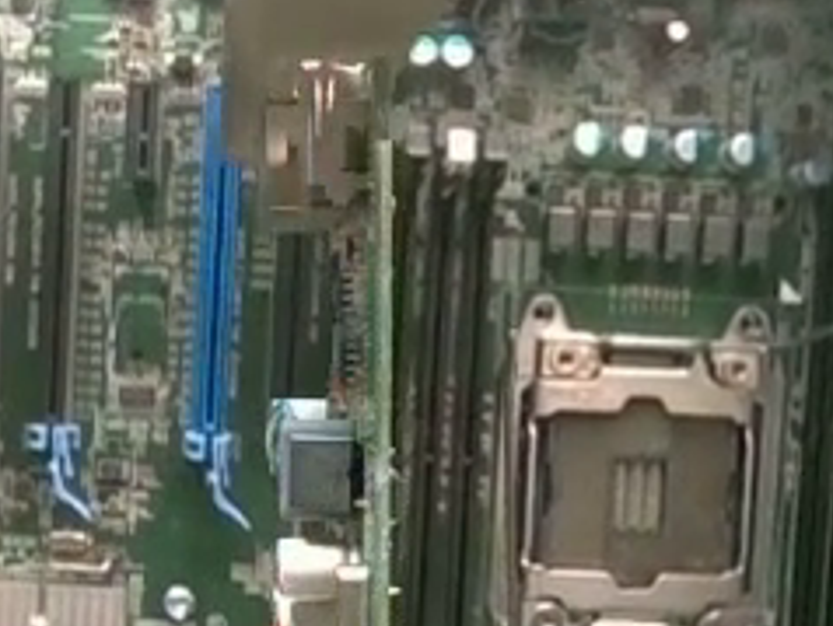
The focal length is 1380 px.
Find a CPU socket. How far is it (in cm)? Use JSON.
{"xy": [642, 438], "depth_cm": 36.6}
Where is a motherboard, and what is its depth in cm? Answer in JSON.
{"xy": [673, 267], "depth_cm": 36.6}
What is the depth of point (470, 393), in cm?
36.5
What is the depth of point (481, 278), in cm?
36.3
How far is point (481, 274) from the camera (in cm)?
36.3
